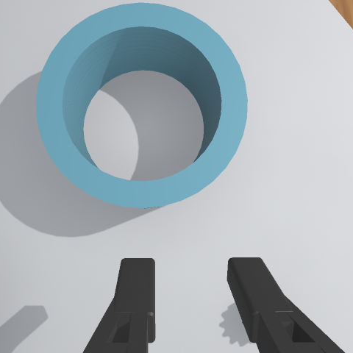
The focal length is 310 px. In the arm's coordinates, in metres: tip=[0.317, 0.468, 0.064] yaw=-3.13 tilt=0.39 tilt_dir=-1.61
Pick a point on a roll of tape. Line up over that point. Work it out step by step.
Roll of tape: at (134, 50)
Spot straight below the gripper: (169, 237)
Offset right in the image ≈ -0.020 m
Offset up in the image ≈ 0.106 m
Image right, in the arm's axes = (cos(yaw), sin(yaw)) = (cos(-3.13), sin(-3.13)) = (-1.000, -0.012)
Image up, in the arm's axes = (-sin(yaw), cos(yaw)) = (0.012, -1.000)
Move = offset right × image right + offset up × image up = -0.020 × (-1.000, -0.012) + 0.106 × (0.012, -1.000) = (0.021, -0.106) m
New position = tip + move = (0.317, 0.468) + (0.021, -0.106) = (0.338, 0.362) m
Length of the move = √(0.021² + (-0.106)²) = 0.108 m
Lined up to begin with (within 0.02 m)? 0.108 ≥ 0.02, so no
